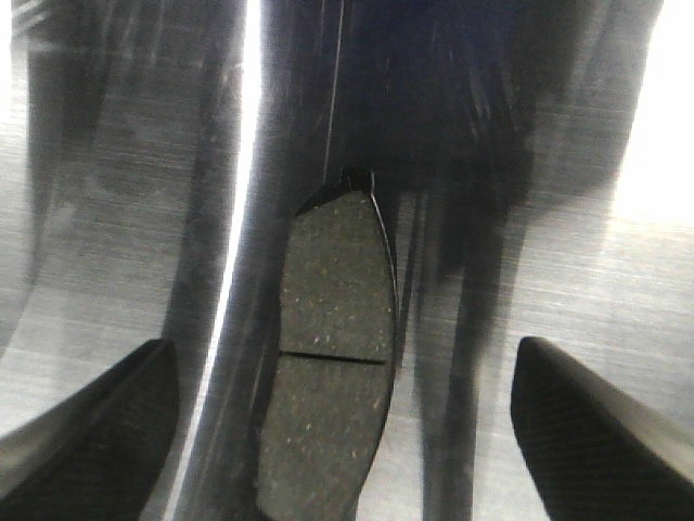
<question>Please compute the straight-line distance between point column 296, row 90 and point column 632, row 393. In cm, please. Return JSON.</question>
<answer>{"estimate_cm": 14.2}</answer>
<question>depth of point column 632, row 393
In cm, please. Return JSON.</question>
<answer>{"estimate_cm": 16.3}</answer>
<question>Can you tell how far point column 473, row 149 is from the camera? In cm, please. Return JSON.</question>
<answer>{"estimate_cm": 17.2}</answer>
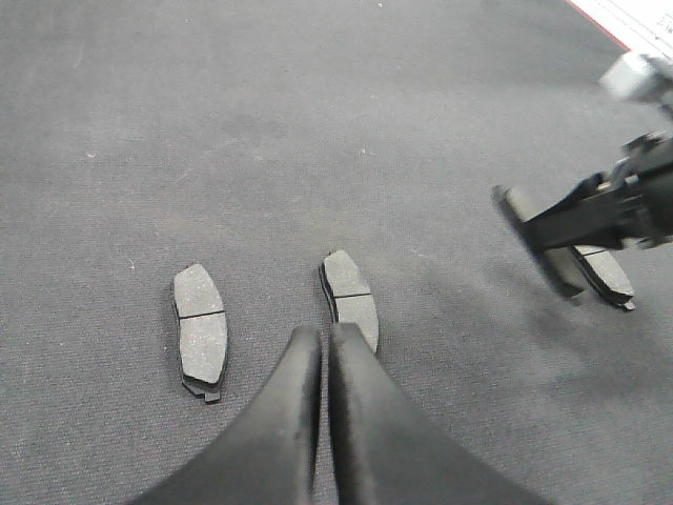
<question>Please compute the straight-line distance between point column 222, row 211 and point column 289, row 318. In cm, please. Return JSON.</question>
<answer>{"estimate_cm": 12.6}</answer>
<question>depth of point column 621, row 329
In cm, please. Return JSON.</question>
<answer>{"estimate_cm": 46.5}</answer>
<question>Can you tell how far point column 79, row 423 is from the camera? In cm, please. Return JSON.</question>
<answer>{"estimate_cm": 32.2}</answer>
